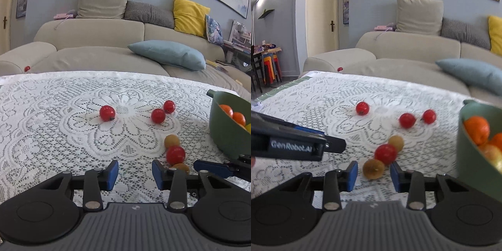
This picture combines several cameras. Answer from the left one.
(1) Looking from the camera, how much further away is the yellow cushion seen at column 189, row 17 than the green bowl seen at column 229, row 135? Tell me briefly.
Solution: 0.825 m farther.
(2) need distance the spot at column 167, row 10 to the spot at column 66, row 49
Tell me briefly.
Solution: Close to 1.033 m.
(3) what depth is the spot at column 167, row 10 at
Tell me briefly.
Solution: Looks like 1.049 m.
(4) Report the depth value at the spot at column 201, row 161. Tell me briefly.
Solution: Maybe 0.163 m.
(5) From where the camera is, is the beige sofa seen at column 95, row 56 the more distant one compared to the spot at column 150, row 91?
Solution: yes
